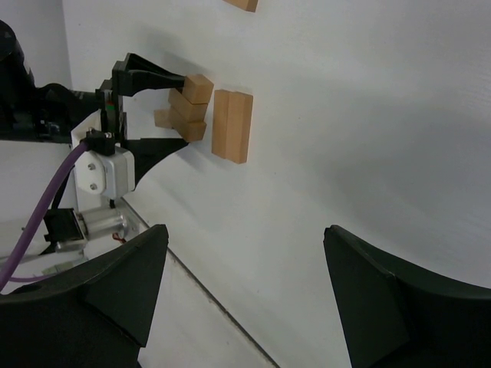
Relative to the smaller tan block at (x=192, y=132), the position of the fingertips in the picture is lower.
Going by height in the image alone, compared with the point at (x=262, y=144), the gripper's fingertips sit lower.
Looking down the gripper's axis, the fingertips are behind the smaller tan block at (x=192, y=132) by 21.8 centimetres.
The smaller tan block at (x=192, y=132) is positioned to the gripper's left.
